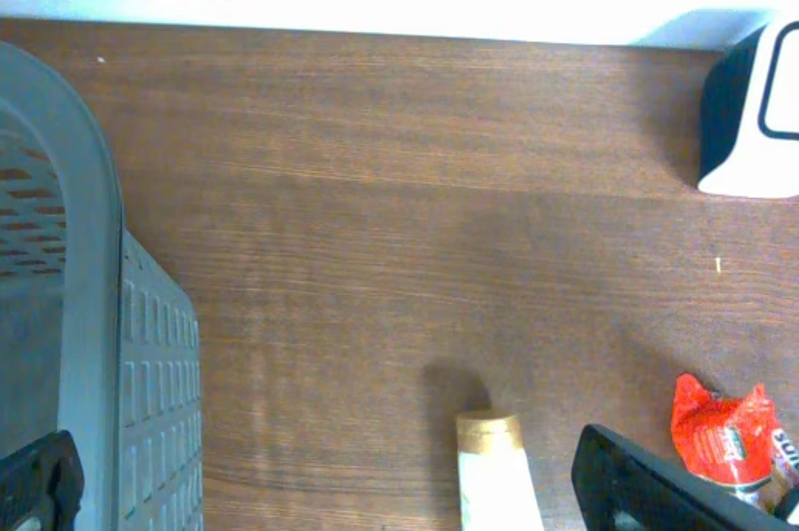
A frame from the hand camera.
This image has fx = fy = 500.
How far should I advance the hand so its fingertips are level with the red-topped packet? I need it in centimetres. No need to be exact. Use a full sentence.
Along the gripper's pointing direction, the red-topped packet lies ahead of the fingertips by 20 cm.
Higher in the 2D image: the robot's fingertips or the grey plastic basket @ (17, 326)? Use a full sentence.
The grey plastic basket @ (17, 326) is higher in the 2D image.
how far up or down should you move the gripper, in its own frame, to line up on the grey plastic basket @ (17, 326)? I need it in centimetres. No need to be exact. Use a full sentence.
The gripper's vertical error to the grey plastic basket @ (17, 326), expressed in its own frame, is 15 cm down.
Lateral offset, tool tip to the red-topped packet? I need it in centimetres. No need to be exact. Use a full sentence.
The off-center distance of the red-topped packet from the gripper centerline is 29 cm right.
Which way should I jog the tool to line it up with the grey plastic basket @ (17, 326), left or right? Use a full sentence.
The side of the gripper that the grey plastic basket is on is the left.
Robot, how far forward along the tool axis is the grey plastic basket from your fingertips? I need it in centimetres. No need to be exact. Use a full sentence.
Moving straight along its axis, the tool tip reaches the level of the grey plastic basket after 30 cm.
